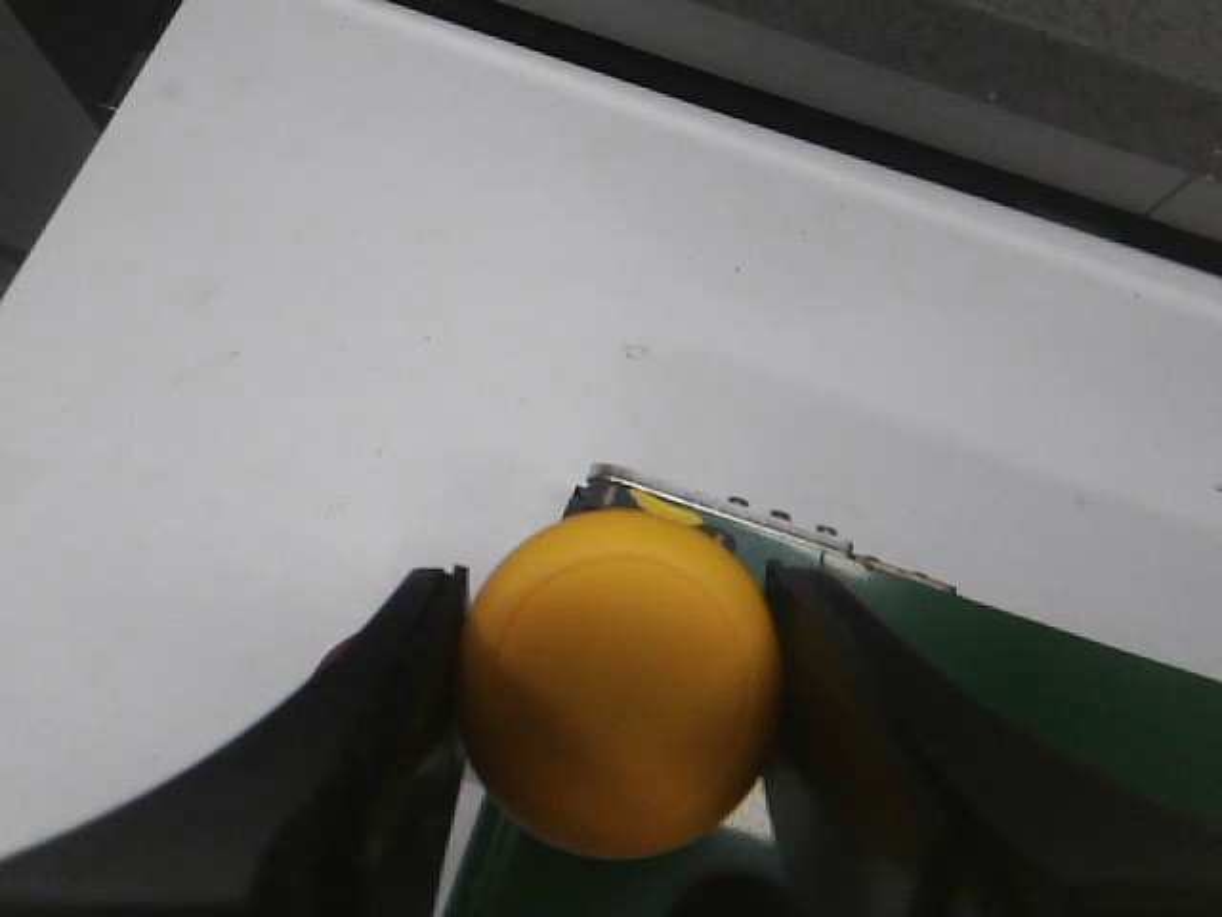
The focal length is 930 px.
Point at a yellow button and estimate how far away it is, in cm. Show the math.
Pixel: (621, 679)
Edges: (619, 511), (619, 856)
Size in the image = 856 - 511 = 345 px
True size ≈ 3.9 cm
Distance = focal length × true size / size in the image = 930 × 3.9 / 345 = 10.5 cm
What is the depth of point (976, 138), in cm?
37.3
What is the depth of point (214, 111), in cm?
38.1
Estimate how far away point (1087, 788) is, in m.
0.071
